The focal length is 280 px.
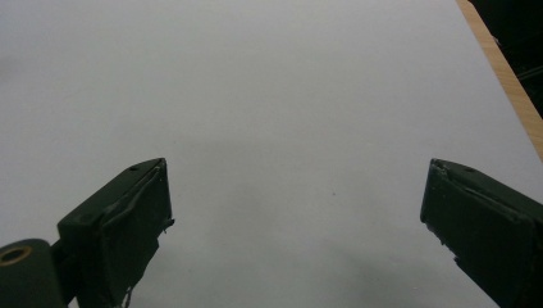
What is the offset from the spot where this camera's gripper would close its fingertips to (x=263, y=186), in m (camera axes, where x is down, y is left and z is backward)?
(0.010, 0.013, -0.032)

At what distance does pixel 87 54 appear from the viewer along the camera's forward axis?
212 mm

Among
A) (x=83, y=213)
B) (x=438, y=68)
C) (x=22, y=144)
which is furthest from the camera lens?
(x=438, y=68)

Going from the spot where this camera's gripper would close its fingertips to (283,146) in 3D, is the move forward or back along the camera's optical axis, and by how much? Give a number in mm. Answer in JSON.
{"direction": "forward", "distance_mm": 48}

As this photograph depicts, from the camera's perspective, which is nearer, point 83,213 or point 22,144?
point 83,213

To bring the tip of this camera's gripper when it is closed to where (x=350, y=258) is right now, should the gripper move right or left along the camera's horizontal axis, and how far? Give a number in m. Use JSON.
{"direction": "right", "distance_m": 0.026}

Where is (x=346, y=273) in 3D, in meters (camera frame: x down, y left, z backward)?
(0.052, -0.032, -0.119)

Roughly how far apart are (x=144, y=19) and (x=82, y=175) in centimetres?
17.2

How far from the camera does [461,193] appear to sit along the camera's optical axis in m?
0.07

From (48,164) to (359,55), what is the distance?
217mm

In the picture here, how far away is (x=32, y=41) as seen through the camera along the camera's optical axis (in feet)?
0.72

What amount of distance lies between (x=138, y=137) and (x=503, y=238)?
0.17m

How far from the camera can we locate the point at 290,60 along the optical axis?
214 mm

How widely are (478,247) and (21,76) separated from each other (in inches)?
10.46

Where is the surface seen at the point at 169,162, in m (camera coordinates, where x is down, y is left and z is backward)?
(0.005, 0.055, -0.151)

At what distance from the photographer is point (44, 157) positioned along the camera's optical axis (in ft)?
0.49

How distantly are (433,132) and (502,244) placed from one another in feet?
0.40

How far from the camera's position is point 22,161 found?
0.478 ft

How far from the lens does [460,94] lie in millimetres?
193

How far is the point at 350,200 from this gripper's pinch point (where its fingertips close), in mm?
46

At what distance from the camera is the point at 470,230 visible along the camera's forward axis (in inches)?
2.85

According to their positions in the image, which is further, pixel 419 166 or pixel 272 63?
pixel 272 63

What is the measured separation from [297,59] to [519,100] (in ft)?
0.52

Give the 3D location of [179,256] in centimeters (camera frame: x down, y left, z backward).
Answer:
(4.4, 3.9, -12.0)

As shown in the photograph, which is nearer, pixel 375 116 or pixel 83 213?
pixel 83 213

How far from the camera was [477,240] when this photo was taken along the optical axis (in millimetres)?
71

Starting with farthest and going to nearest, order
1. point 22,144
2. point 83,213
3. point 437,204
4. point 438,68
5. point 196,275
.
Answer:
point 438,68 → point 22,144 → point 196,275 → point 437,204 → point 83,213
